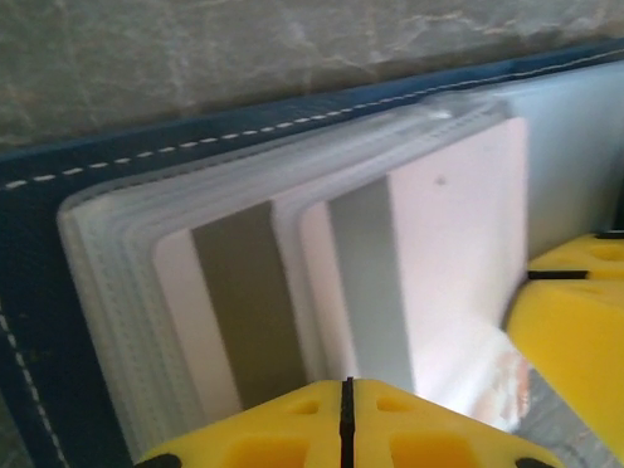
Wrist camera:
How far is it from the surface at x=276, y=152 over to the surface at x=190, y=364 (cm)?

3.5

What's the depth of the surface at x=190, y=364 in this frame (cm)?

7.7

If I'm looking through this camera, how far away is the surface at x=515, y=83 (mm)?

103

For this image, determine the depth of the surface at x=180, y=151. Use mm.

71

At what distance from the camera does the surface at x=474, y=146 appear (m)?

0.095

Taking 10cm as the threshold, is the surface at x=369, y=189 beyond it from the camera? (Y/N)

N

